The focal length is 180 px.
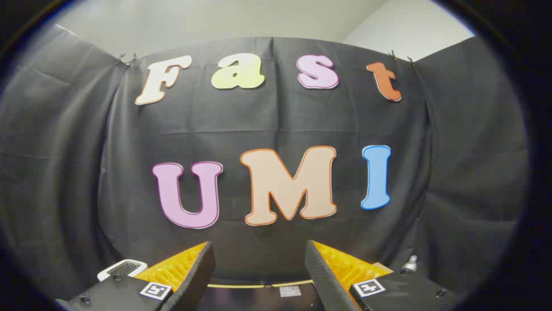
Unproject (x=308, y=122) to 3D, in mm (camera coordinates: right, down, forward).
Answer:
(130, -152, 722)

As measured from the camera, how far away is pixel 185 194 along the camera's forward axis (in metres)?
0.631

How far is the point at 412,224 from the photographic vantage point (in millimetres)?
757

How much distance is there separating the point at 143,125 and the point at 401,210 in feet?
4.216

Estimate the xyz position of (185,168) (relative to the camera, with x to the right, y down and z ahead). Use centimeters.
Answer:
(-34.5, 5.1, 64.5)

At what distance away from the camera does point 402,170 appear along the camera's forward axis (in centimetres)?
75.1

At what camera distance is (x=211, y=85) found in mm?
720

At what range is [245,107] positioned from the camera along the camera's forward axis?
71.0 centimetres

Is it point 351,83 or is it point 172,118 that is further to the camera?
point 351,83

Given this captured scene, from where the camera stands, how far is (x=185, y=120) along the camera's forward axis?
67.9 cm

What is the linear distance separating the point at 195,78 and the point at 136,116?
1.106 feet

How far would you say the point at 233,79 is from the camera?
2.406 ft

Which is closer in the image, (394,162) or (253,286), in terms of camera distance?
(253,286)

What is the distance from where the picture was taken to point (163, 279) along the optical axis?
0.209ft

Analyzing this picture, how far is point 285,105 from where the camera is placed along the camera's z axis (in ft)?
2.384

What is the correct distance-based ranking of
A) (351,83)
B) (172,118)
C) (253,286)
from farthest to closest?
(351,83) > (172,118) > (253,286)

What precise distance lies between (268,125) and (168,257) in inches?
29.91

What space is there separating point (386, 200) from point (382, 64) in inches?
35.32

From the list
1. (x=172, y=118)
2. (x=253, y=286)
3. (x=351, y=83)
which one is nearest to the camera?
(x=253, y=286)

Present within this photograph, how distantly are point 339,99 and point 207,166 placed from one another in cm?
64.1

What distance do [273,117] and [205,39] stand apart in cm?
74.5

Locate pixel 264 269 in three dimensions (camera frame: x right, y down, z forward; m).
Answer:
(-0.036, 0.517, 0.604)
